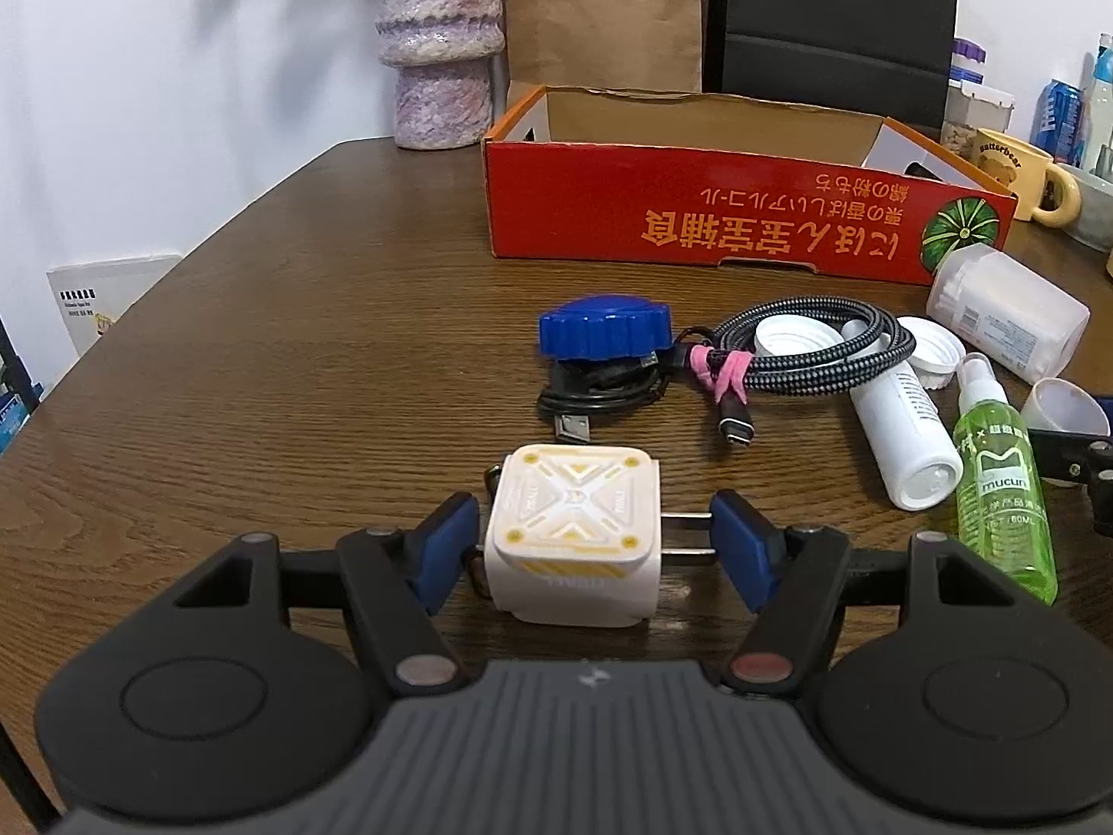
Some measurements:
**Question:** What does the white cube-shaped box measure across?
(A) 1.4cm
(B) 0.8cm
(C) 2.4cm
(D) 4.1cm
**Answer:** (D)

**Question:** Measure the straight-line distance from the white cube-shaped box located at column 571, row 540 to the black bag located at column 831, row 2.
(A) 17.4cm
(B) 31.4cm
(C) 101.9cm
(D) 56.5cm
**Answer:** (D)

